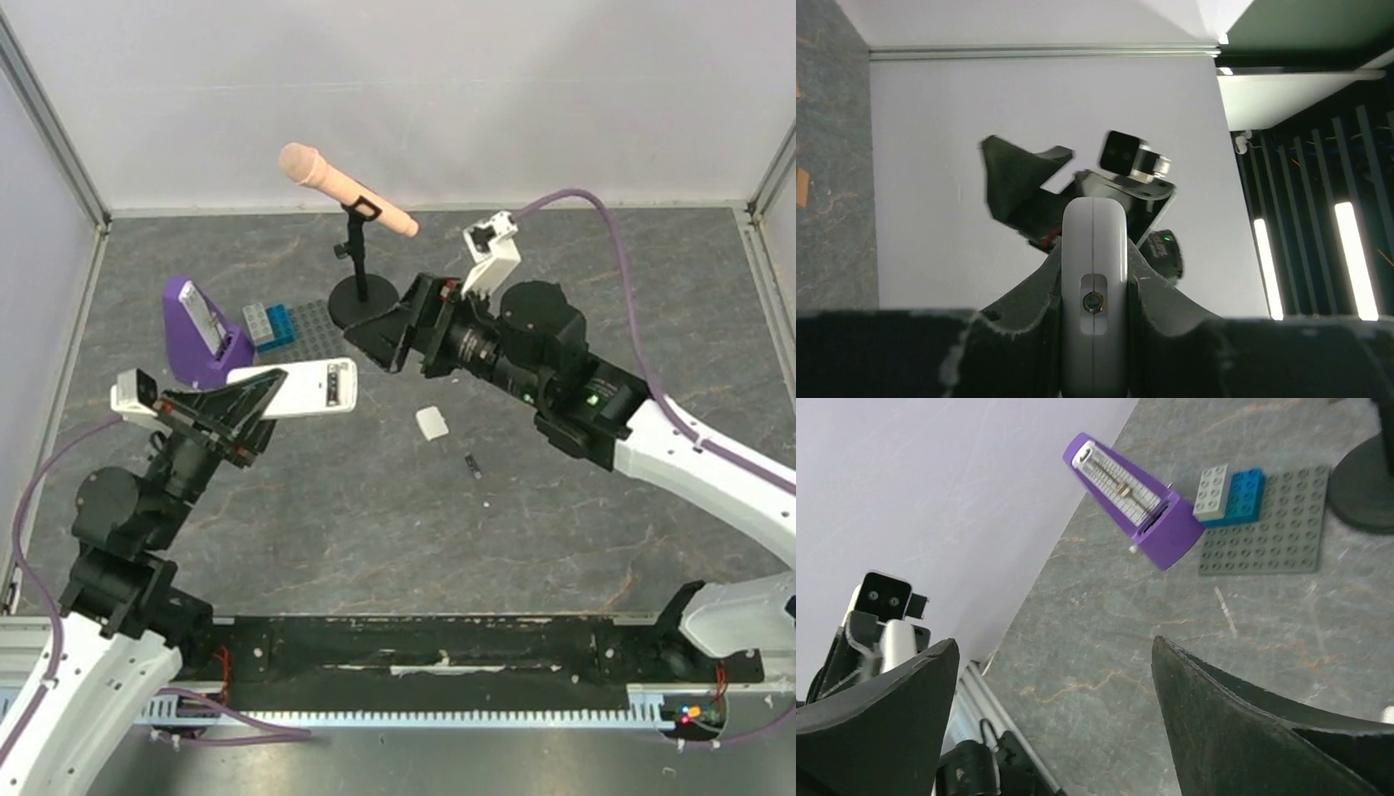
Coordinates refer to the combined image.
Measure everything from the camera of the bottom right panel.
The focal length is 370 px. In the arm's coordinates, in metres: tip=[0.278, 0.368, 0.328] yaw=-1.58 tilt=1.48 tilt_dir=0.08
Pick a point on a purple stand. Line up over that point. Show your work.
Purple stand: at (1133, 503)
Going straight down, the gripper lands at: (1294, 751)
Gap right in the image ≈ -0.064 m
Gap up in the image ≈ 0.284 m
Image right, in the arm's axes = (cos(yaw), sin(yaw)) = (cos(-1.58), sin(-1.58)) = (-0.009, -1.000)
Image up, in the arm's axes = (-sin(yaw), cos(yaw)) = (1.000, -0.009)
Move = gap right × image right + gap up × image up = -0.064 × (-0.009, -1.000) + 0.284 × (1.000, -0.009) = (0.285, 0.061) m
Target = tip + move = (0.278, 0.368) + (0.285, 0.061) = (0.563, 0.429) m
Distance to move = √(0.285² + 0.061²) = 0.291 m
Already lined up (within 0.02 m)? 0.291 ≥ 0.02, so no
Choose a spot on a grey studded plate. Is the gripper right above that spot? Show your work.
Grey studded plate: at (1267, 524)
Going straight down, the gripper lands at: (1294, 751)
Gap right in the image ≈ 0.051 m, after correcting for the viewing angle (in raw pixels, the point is left of the landing spot)
Gap up in the image ≈ 0.239 m
Image right, in the arm's axes = (cos(yaw), sin(yaw)) = (cos(-1.58), sin(-1.58)) = (-0.009, -1.000)
Image up, in the arm's axes = (-sin(yaw), cos(yaw)) = (1.000, -0.009)
Move = gap right × image right + gap up × image up = 0.051 × (-0.009, -1.000) + 0.239 × (1.000, -0.009) = (0.239, -0.053) m
Target = tip + move = (0.278, 0.368) + (0.239, -0.053) = (0.517, 0.315) m
Distance to move = √(0.239² + (-0.053)²) = 0.245 m
Lined up (within 0.02 m)? 0.245 ≥ 0.02, so no
